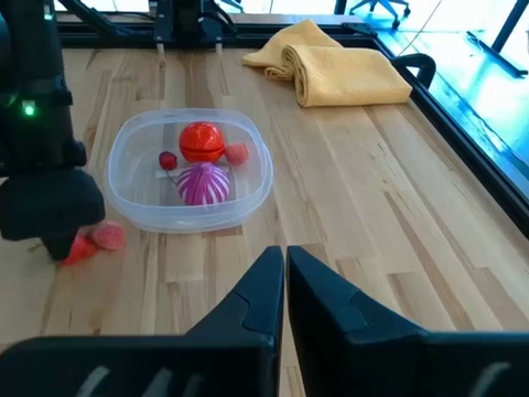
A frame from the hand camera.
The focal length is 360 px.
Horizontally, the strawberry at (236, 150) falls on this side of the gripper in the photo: left
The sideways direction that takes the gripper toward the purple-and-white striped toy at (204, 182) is left.
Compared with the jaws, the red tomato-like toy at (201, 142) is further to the left in the image.
